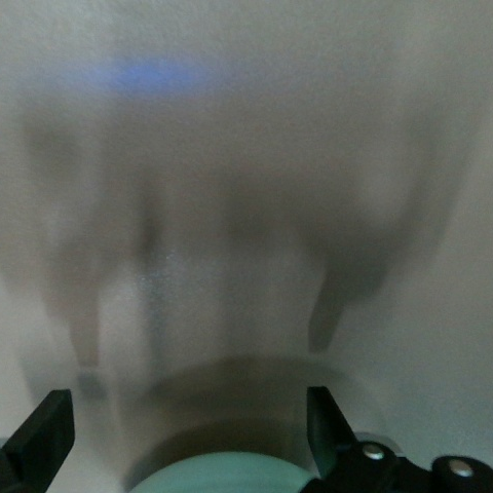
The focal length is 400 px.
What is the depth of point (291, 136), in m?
0.125
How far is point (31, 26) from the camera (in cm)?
10.9
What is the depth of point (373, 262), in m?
0.147
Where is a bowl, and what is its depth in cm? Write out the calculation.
Position in the image: (226, 475)
Edges: (155, 472), (310, 472)
Size in pixels = 310 − 155 = 155 px
Actual size ≈ 6.9 cm
Depth = focal length × actual size / size in pixels = 400 × 6.9 / 155 = 17.8 cm
